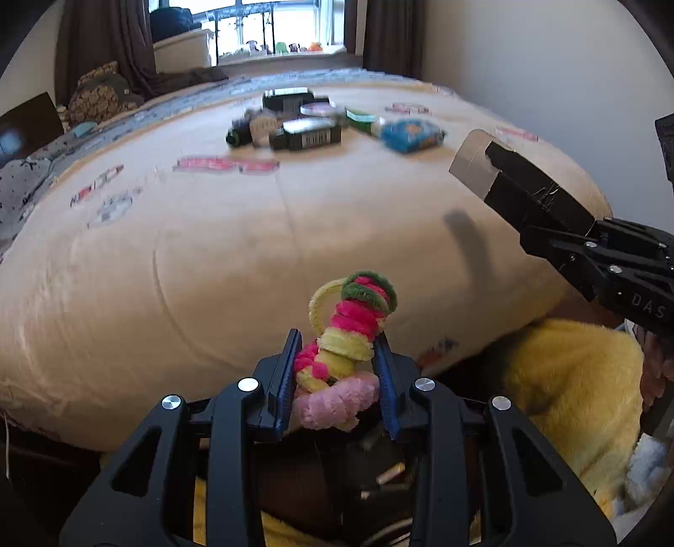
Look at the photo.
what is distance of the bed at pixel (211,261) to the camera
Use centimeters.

15.0

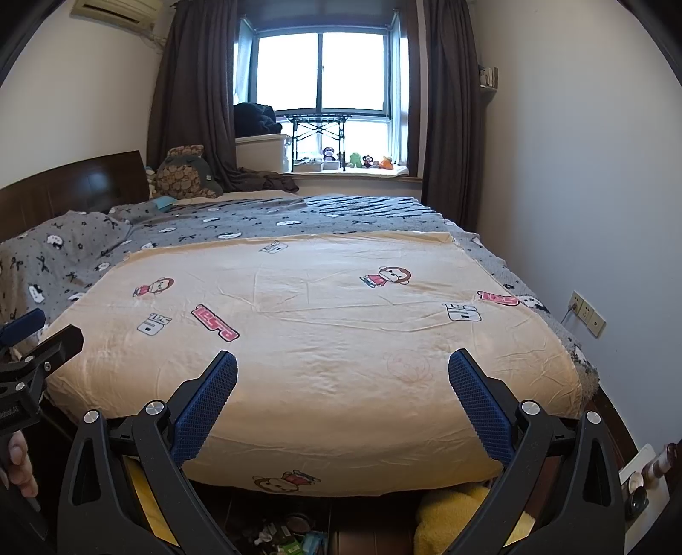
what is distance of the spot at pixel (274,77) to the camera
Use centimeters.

197.2

